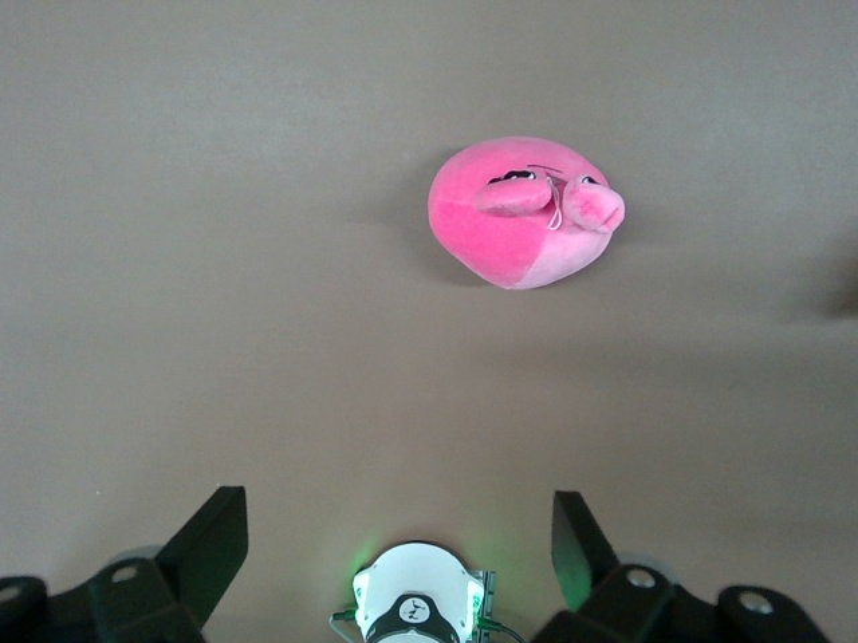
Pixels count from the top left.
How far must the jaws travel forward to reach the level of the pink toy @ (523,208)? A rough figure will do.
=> 0.26 m
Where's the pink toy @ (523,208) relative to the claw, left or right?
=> right
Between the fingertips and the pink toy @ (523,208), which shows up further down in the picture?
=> the fingertips
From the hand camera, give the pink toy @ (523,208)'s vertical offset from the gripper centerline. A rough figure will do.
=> up: 0.13 m
